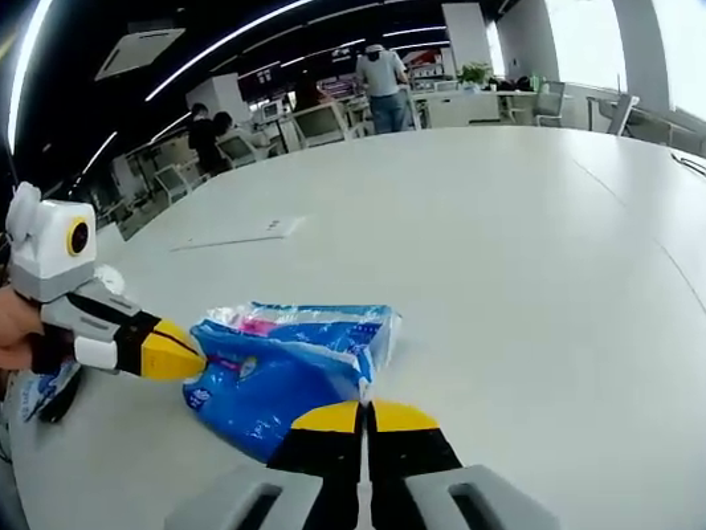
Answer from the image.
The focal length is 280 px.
Operator: How far away does the spot at 284,229 sit from the point where this was shot in centimeters? Answer in JSON.
Robot: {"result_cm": 36.2}
Operator: How far away does the spot at 562,228 sit from the point where this was shot in centimeters? Answer in JSON.
Robot: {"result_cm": 22.3}
Operator: How far away does the spot at 196,249 sit from the point where this was shot in centimeters? Answer in JSON.
Robot: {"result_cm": 40.8}
